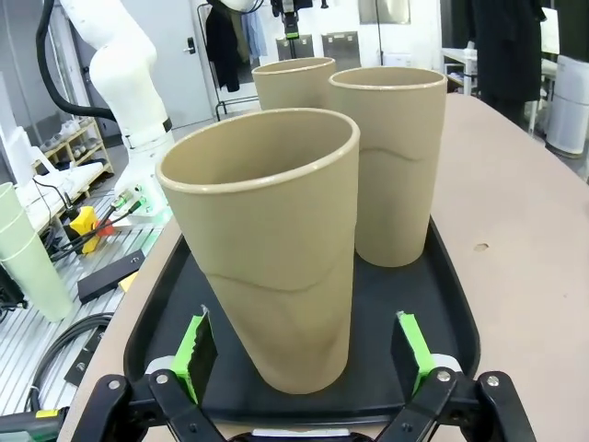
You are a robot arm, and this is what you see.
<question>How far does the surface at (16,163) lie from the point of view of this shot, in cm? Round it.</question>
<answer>58 centimeters</answer>
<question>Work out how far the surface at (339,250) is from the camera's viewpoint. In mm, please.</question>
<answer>135 millimeters</answer>
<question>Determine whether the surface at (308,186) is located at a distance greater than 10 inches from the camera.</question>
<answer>No</answer>
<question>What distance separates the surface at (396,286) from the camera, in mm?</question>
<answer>263 millimeters</answer>
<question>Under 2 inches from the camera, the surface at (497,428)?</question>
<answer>No</answer>
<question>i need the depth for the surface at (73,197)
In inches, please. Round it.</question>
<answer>31 inches</answer>
